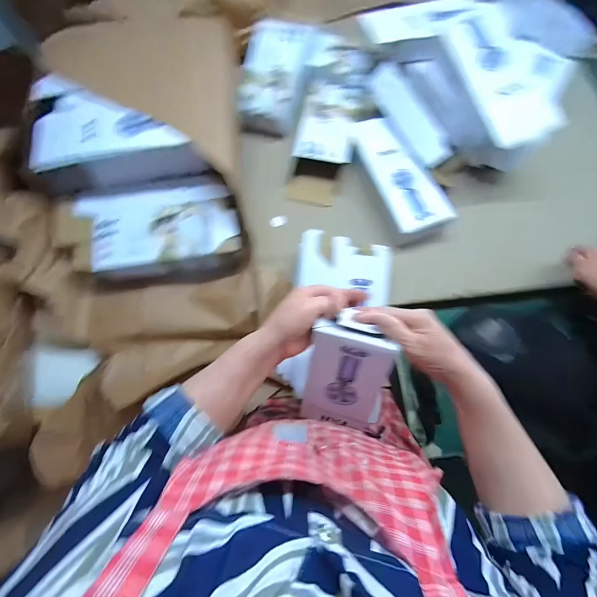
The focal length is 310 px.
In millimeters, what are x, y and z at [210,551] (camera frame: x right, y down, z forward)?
(-52, 150, 184)

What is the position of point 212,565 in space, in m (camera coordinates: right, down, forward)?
(-0.049, 0.152, 0.176)

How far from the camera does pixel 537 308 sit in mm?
568

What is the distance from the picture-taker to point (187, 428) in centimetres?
32.5

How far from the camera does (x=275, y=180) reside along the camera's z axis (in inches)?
25.03

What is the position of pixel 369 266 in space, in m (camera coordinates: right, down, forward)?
(0.121, -0.054, 0.527)

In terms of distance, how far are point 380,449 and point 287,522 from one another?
0.173 m

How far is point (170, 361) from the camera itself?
532 millimetres

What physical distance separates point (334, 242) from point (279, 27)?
468 millimetres

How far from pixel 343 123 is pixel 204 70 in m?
0.266

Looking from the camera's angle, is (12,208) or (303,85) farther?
(303,85)

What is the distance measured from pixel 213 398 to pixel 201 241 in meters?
0.284

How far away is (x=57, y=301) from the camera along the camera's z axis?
1.713 ft

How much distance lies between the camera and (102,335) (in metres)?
0.513

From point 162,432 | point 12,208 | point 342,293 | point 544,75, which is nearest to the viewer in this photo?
point 162,432

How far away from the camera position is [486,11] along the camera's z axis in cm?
55.0

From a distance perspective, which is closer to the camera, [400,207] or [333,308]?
[333,308]

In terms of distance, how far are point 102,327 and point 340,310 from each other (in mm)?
401

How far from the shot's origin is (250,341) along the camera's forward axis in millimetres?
359

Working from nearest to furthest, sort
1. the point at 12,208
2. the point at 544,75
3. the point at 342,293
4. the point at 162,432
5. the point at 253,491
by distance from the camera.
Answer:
the point at 253,491
the point at 162,432
the point at 342,293
the point at 12,208
the point at 544,75

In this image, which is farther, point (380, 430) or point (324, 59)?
point (324, 59)

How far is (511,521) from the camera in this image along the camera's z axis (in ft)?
0.990

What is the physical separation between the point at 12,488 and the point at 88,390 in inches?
10.29
